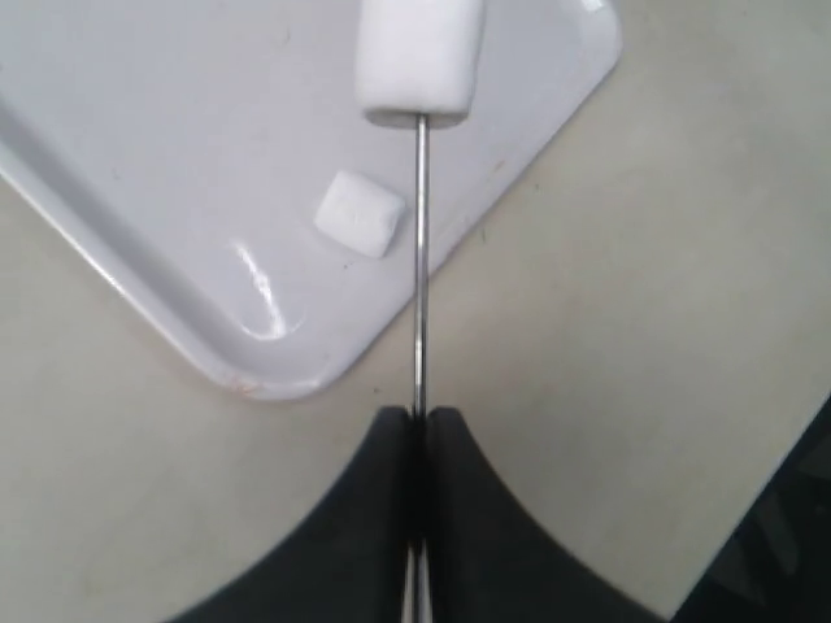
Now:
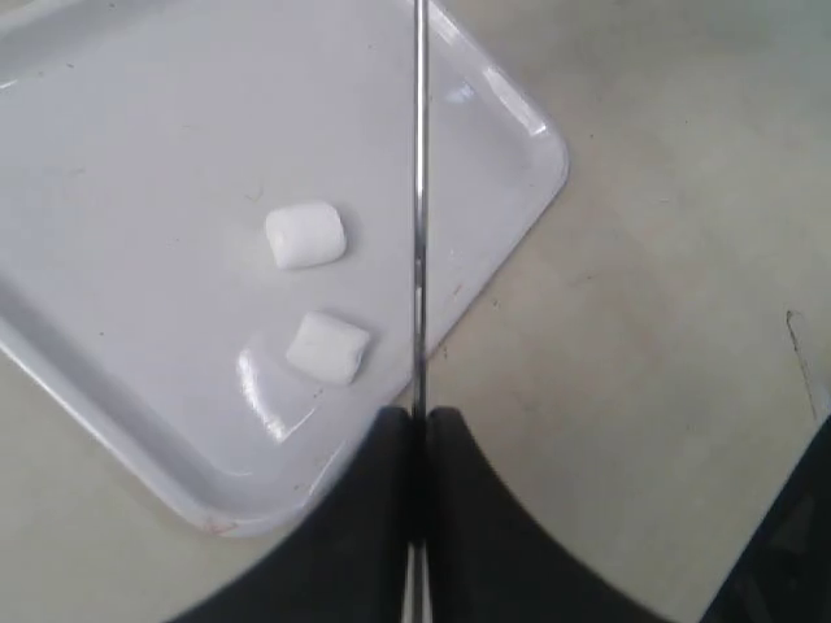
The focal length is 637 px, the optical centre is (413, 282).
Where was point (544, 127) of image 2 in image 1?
[601, 5]
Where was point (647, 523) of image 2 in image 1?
[679, 423]
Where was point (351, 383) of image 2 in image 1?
[383, 256]
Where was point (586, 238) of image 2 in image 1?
[634, 127]
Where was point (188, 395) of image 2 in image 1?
[211, 251]
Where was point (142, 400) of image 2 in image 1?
[160, 251]
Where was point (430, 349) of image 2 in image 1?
[467, 229]
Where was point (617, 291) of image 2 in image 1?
[663, 186]
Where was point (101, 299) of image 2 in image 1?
[115, 138]
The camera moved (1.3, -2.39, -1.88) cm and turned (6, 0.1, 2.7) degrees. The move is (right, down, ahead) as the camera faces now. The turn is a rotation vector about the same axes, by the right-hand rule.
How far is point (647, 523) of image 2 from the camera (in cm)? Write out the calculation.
Match in image 1: (679, 423)
Lens distortion: small
Corrected for the turn = (679, 423) rotated by (-6, -0.1, -2.7) degrees = (693, 482)
Parallax in x = 693 − 647 = 46 px
Pixels from centre = 693 − 413 = 280 px
Depth = (focal length × move right − pixels from centre × move ahead) ÷ parallax = (637 × 1.3 − 280 × (-1.88)) ÷ 46 = (828.1 − (-526.4)) ÷ 46 = 1354.5 ÷ 46 = 29.4 cm
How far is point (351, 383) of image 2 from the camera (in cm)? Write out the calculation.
Match in image 1: (383, 256)
Lens distortion: small
Corrected for the turn = (383, 256) rotated by (-6, -0.1, -2.7) degrees = (382, 324)
Parallax in y = 324 − 383 = -59 px
Pixels from centre = 324 − 282 = 42 px
Depth = (focal length × move down − pixels from centre × move ahead) ÷ parallax = (637 × (-2.39) − 42 × (-1.88)) ÷ (-59) = (-1522.43 − (-78.96)) ÷ (-59) = -1443.47 ÷ (-59) = 24.5 cm
